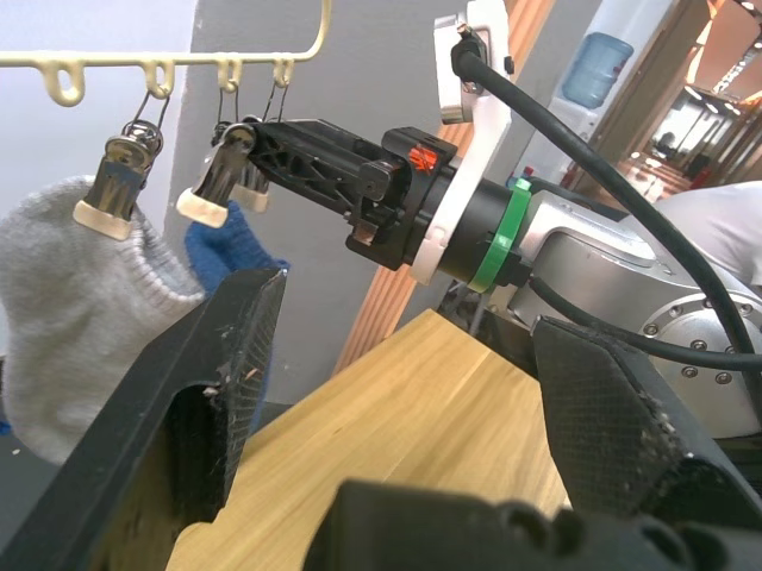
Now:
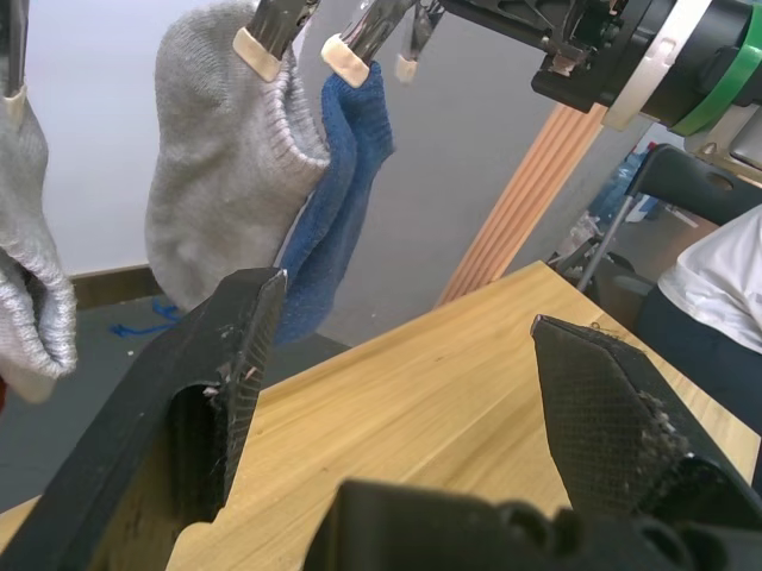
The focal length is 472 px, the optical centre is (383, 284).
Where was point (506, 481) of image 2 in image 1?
hidden
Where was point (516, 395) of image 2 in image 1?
[414, 454]
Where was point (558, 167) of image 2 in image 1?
hidden
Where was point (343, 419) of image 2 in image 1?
[246, 516]
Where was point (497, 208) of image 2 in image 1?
[379, 270]
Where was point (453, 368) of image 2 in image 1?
[352, 437]
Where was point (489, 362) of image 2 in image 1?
[387, 424]
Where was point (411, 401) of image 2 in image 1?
[314, 481]
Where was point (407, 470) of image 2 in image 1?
hidden
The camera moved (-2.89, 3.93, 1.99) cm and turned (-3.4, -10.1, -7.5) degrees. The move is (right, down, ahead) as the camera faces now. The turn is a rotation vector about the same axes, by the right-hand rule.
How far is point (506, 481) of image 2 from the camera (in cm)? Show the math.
Match in image 1: hidden, so can't triangulate
Estimated depth ≈ 32.9 cm
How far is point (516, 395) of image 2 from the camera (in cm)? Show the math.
Match in image 1: (414, 454)
Lens distortion: small
With the camera's turn undone = (414, 454) rotated by (3.4, 10.1, 7.5) degrees = (477, 435)
Shift in y = 435 − 395 = 40 px
Pixels from centre = 435 − 284 = 151 px
Depth = (focal length × move down − pixels from centre × move ahead) / shift = (472 × 3.93 − 151 × 1.99) / 40 = (1854.96 − 300.49) / 40 = 1554.47 / 40 = 38.9 cm
